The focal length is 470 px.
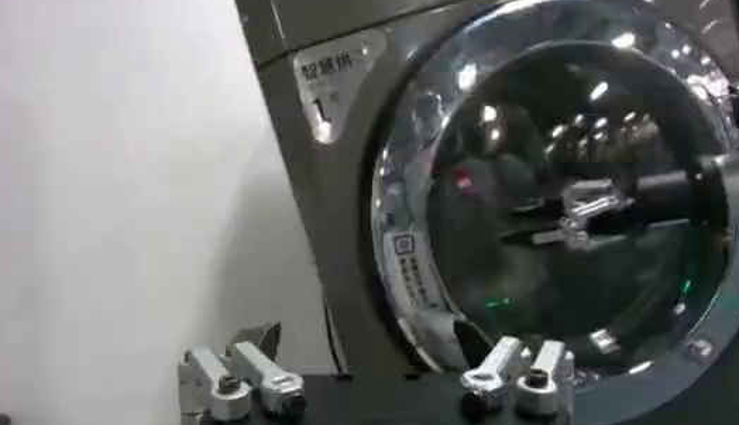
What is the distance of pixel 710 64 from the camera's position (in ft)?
1.908

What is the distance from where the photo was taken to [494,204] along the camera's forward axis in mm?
610

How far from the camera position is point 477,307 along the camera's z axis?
608mm

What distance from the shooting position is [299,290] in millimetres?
1255

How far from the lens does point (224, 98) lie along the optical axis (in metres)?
1.247

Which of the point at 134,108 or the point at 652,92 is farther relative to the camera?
the point at 134,108

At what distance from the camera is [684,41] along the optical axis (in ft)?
1.905

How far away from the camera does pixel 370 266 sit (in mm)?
571

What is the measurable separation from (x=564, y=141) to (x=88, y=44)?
1.239 metres

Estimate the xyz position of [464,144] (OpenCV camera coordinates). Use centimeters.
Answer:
(12.0, -8.6, 59.7)

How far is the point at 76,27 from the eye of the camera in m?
1.222

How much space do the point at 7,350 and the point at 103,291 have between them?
1.010 feet

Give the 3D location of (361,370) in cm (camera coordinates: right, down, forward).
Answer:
(-1.1, 20.6, 60.4)

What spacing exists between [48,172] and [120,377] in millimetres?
586

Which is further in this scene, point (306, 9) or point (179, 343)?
point (179, 343)

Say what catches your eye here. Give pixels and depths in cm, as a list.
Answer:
- door (633, 129): 60.2 cm

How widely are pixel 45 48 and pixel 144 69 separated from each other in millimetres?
273
